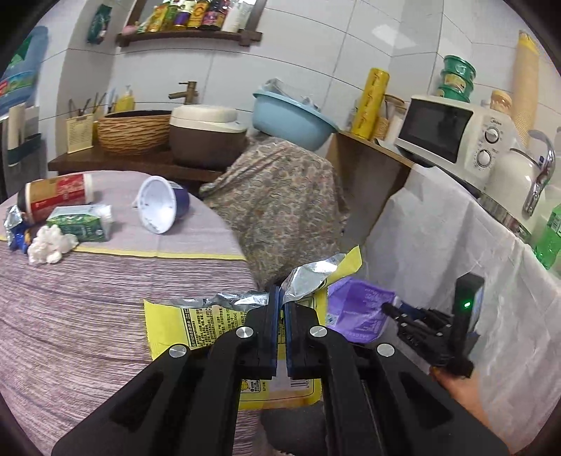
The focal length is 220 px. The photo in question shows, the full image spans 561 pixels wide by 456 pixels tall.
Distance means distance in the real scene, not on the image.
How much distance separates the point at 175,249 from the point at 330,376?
0.30m

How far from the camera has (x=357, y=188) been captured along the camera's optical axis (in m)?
1.07

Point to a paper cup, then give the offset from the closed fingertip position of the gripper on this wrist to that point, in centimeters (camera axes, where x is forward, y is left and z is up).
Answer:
(160, 206), offset (18.9, 20.3, 8.3)

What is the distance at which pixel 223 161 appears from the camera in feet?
1.97

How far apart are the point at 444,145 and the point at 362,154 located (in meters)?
0.60

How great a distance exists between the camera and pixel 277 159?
0.61 m

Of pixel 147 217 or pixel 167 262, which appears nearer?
pixel 167 262

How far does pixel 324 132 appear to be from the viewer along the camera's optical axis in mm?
676

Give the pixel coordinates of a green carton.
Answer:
[79,223]

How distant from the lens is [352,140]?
3.353 ft

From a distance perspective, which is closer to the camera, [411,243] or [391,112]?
[411,243]

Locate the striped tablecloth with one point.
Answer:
(87,315)

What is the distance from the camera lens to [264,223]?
722mm

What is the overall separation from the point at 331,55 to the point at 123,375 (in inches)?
50.27

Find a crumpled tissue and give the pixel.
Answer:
(49,246)

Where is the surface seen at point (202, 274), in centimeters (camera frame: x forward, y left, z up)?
(27.5, 10.8, -5.2)

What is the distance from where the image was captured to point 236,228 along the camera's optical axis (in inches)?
27.54

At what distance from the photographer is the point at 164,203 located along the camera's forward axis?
1.030 feet

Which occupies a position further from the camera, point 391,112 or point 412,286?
point 391,112

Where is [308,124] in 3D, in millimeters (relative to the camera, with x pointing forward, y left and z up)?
(628, -87, 358)

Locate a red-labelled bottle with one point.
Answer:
[56,196]

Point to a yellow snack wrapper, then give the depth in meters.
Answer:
[182, 322], 0.101 meters

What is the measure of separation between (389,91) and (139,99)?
4.193ft
